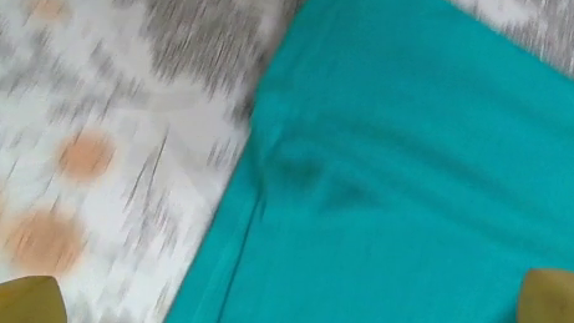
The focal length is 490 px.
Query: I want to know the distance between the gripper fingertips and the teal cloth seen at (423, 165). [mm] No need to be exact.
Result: Approx. 166 millimeters
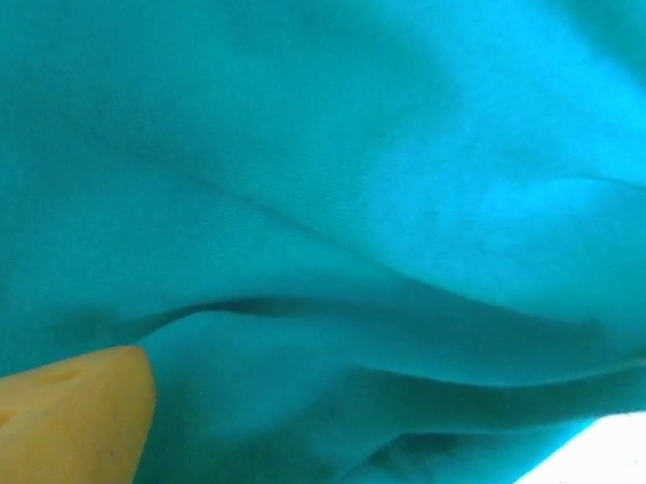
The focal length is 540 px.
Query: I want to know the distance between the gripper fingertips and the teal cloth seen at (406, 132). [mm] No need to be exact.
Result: Approx. 41 millimeters
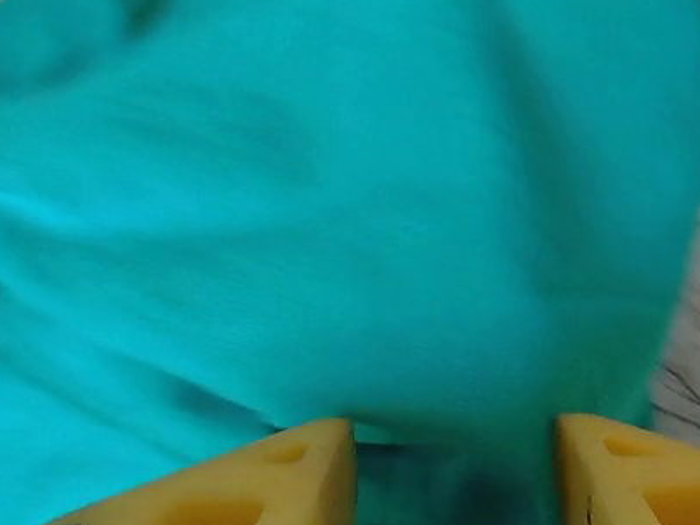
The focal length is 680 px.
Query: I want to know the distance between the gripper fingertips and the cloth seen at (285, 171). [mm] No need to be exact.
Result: Approx. 55 millimeters
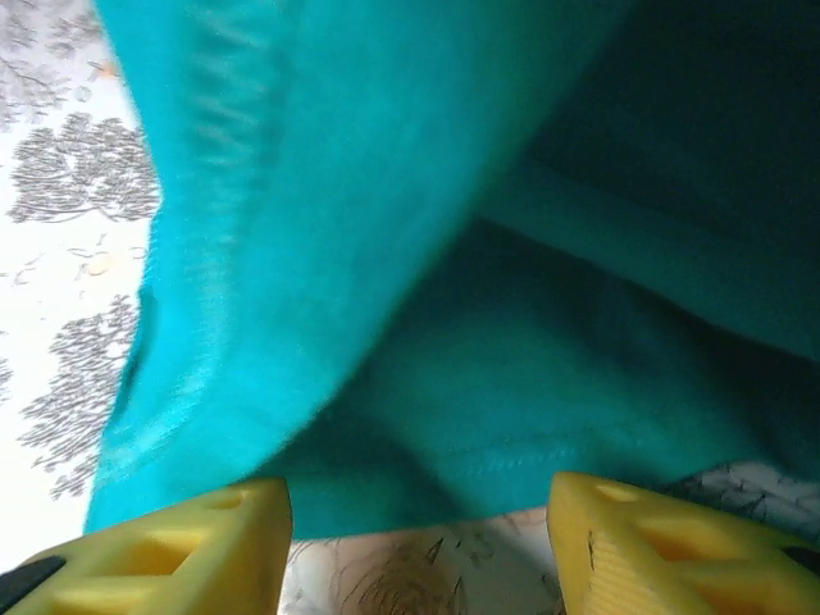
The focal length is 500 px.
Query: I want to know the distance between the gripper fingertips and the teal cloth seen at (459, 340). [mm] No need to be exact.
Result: Approx. 44 millimeters
